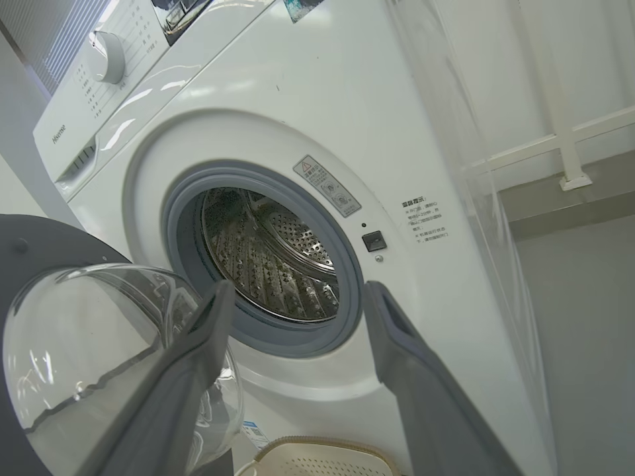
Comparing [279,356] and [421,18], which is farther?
[279,356]

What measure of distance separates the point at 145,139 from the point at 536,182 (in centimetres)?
108.9

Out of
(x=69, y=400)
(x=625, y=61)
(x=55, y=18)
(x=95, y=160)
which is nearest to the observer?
(x=69, y=400)

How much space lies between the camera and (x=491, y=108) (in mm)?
981

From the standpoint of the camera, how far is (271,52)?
28.4 cm

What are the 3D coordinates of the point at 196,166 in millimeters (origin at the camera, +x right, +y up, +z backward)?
(-149, 88, -390)

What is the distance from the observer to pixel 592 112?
89.6 centimetres

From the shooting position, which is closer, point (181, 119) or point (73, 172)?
point (181, 119)

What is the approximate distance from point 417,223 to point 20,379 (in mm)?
352

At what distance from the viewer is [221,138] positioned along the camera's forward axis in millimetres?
356

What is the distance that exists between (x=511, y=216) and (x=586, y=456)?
0.630 metres

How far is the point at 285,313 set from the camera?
1.917 feet

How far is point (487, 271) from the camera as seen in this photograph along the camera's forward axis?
32.2cm

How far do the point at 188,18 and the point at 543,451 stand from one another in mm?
620

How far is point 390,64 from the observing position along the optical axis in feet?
0.841

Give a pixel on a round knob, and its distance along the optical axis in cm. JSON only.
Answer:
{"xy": [106, 56], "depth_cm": 33.9}

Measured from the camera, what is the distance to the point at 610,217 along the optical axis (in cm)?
88.1

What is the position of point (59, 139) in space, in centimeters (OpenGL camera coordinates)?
(-40.7, 15.7, -46.9)
